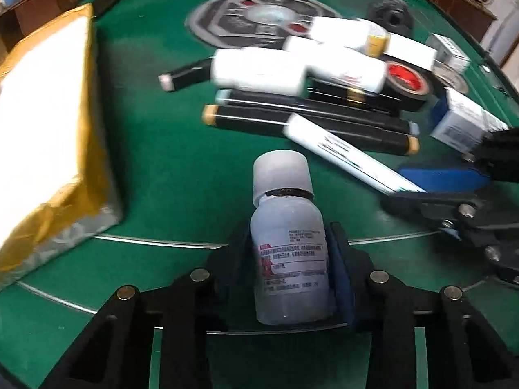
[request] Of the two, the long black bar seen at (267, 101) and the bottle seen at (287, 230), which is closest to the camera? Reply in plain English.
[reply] The bottle sits closer.
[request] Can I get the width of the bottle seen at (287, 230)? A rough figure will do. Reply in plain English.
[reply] Just about 31 millimetres.
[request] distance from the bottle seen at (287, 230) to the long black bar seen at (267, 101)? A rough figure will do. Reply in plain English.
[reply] Roughly 89 millimetres.
